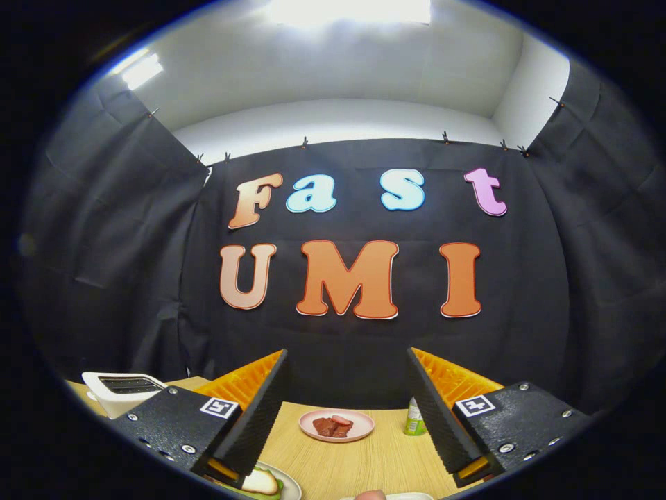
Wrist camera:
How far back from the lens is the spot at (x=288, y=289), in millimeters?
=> 848 mm
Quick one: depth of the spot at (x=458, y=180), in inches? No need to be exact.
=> 32 in
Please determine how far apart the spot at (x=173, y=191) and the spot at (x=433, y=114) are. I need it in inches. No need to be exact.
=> 79 in
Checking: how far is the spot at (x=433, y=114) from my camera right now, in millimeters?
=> 1450 mm
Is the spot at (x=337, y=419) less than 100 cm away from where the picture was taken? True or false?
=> True
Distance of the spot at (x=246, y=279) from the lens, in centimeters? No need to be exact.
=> 92 cm
